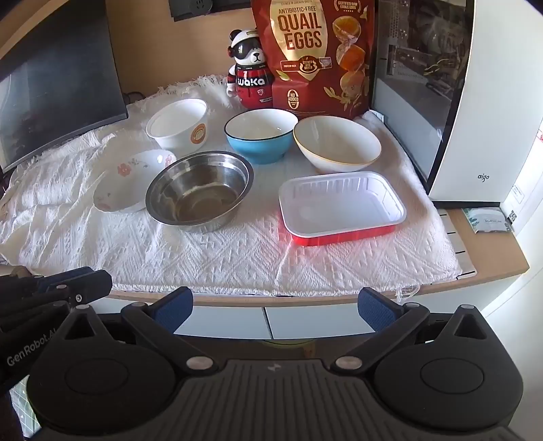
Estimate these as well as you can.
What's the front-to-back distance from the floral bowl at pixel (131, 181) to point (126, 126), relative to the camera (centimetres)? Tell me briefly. Depth difference is 8.6 cm.
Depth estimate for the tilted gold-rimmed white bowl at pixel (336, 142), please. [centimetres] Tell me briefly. About 44.0 cm.
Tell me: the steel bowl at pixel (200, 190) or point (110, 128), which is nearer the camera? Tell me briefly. The nearer one is the steel bowl at pixel (200, 190).
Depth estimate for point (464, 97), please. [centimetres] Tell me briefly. Its depth is about 21.7 cm.
